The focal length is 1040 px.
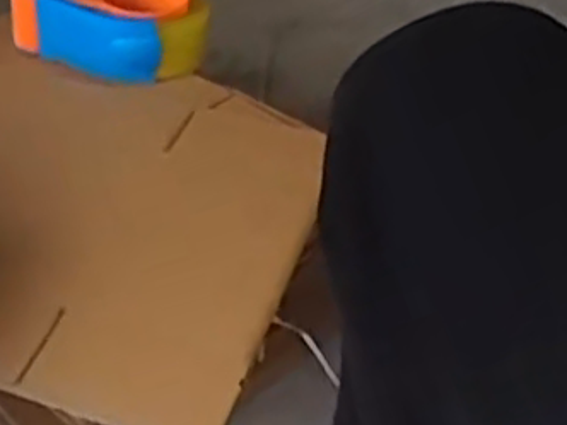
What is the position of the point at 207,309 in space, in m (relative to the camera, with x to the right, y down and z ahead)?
(-0.048, 0.061, 0.659)

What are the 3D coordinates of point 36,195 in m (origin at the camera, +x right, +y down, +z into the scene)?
(-0.178, -0.012, 0.736)

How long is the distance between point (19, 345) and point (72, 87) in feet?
0.901

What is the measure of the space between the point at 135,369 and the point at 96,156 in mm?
207

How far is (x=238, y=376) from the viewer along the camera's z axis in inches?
24.60

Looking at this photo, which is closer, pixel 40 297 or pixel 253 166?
pixel 40 297

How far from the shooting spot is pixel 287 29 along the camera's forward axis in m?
1.289

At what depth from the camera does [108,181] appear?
2.460 ft

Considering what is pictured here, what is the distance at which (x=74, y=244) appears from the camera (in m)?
0.704

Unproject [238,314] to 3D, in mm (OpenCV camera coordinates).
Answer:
(-29, 64, 657)

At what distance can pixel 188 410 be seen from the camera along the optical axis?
60.6 centimetres

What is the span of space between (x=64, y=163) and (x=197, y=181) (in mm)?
102

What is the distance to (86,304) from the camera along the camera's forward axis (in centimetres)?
65.8

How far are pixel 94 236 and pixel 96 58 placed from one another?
191 mm

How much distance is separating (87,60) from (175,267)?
0.787 feet

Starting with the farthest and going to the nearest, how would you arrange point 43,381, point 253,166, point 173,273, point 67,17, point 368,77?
point 67,17 > point 253,166 > point 173,273 > point 43,381 > point 368,77

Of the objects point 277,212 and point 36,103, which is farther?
point 36,103

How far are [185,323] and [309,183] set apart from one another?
15.1 centimetres

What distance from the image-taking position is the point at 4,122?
2.669 feet

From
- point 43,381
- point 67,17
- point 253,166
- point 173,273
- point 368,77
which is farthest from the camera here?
point 67,17

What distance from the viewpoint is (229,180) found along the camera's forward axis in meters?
0.757

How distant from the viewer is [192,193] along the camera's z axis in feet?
2.452
